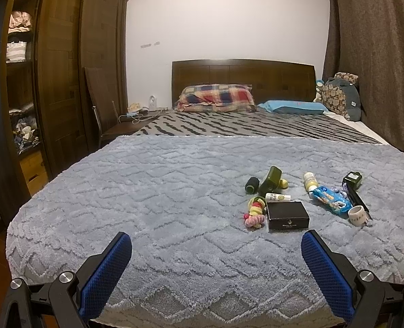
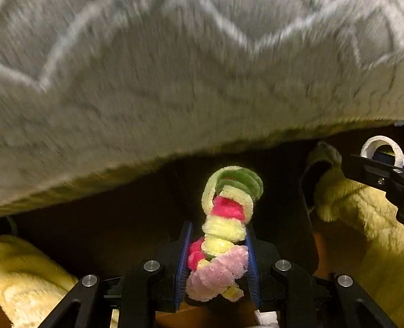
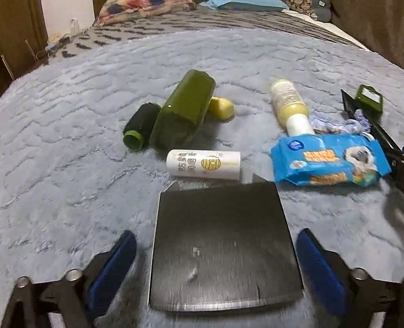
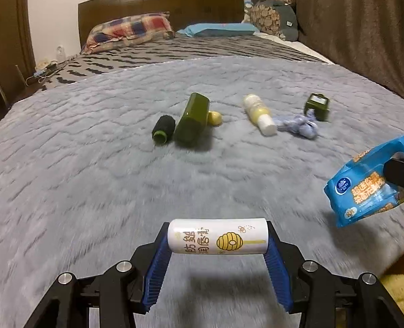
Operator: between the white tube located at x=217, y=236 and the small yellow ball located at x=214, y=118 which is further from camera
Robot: The small yellow ball.
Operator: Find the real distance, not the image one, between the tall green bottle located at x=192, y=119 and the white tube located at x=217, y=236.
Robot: 17.3 centimeters.
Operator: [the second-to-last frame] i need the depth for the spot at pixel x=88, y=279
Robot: 6.5 centimeters.
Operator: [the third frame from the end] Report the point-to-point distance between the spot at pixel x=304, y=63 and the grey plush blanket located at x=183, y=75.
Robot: 7.1 centimeters.
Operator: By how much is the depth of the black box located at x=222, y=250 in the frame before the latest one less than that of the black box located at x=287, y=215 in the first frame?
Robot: 23.5 centimeters.
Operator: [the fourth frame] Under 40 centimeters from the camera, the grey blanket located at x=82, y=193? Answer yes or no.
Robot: Yes.
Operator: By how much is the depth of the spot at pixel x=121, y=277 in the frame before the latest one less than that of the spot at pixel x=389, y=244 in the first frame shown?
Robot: 15.4 centimeters.
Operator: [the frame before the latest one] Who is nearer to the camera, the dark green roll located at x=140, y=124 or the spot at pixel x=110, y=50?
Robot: The dark green roll located at x=140, y=124.
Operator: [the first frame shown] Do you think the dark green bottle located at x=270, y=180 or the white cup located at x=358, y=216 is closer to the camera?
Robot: The white cup.
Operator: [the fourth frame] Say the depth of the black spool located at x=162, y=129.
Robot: 27.2 centimeters.
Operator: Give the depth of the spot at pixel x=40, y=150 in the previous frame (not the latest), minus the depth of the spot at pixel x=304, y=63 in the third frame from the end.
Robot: 9.0 centimeters.
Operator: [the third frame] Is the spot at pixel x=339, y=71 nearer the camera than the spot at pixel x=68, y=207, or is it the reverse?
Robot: The spot at pixel x=68, y=207.
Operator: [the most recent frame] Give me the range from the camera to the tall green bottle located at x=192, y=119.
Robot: 24.6 centimeters.
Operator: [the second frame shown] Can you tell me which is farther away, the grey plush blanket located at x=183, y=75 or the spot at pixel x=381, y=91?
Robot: The spot at pixel x=381, y=91.
